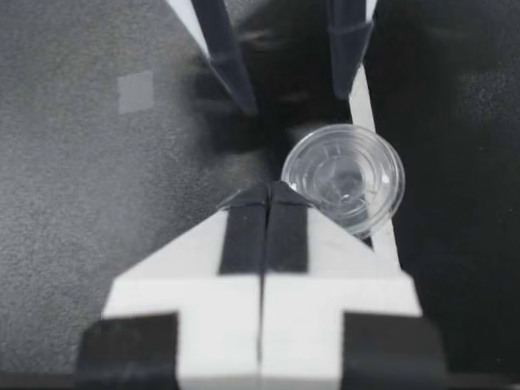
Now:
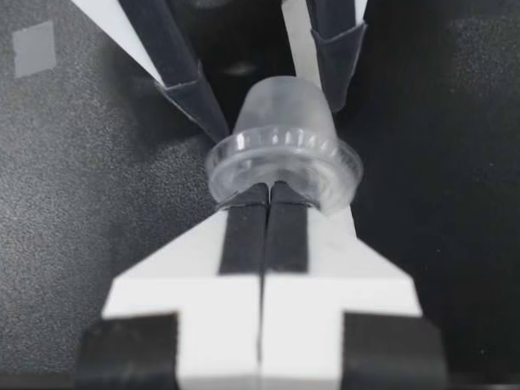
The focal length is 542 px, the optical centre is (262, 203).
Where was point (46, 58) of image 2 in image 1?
[144, 100]
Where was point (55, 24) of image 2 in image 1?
[154, 73]
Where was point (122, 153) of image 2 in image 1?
[205, 181]
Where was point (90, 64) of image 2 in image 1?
[182, 107]
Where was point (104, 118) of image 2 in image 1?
[191, 152]
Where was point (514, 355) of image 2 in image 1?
out of view
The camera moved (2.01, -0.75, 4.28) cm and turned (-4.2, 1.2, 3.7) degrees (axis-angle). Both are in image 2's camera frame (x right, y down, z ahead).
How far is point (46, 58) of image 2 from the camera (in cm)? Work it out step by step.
Match in image 1: (144, 100)
Lens distortion: small
Corrected for the turn = (144, 100) rotated by (4.2, -1.2, -3.7) degrees = (122, 66)
Disparity in x = 122 - 46 = 76 px
Pixels from centre = 122 - 262 = -140 px
Depth = (focal length * move right - pixels from centre * move ahead) / disparity = (542 * 2.01 - (-140) * 4.28) / 76 = (1089.42 - (-599.2)) / 76 = 1688.62 / 76 = 22.2 cm
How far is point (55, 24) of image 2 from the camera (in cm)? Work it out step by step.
Match in image 1: (154, 73)
Lens distortion: small
Corrected for the turn = (154, 73) rotated by (4.2, -1.2, -3.7) degrees = (130, 37)
Disparity in x = 130 - 55 = 75 px
Pixels from centre = 130 - 262 = -132 px
Depth = (focal length * move right - pixels from centre * move ahead) / disparity = (542 * 2.01 - (-132) * 4.28) / 75 = (1089.42 - (-564.96)) / 75 = 1654.38 / 75 = 22.1 cm
